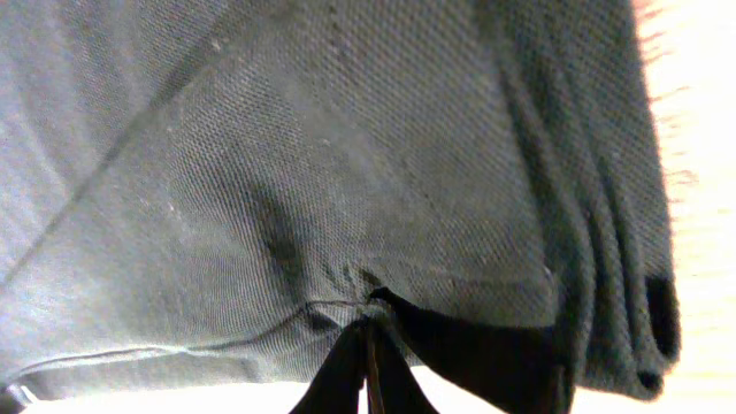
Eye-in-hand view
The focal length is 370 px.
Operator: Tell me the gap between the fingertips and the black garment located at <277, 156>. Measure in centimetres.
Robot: About 5.1 centimetres
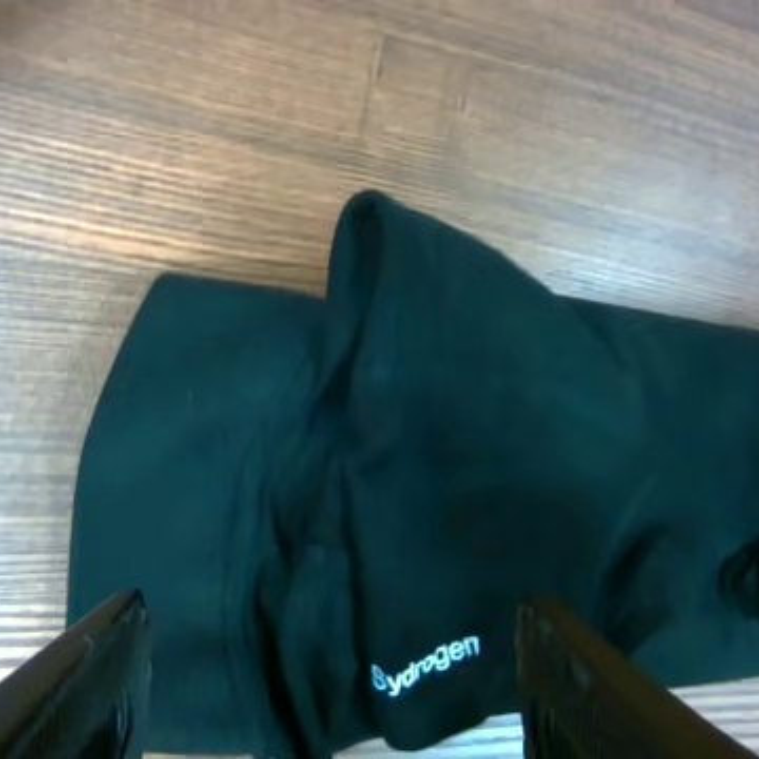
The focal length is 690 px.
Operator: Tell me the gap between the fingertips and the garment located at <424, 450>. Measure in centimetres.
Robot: About 16.6 centimetres
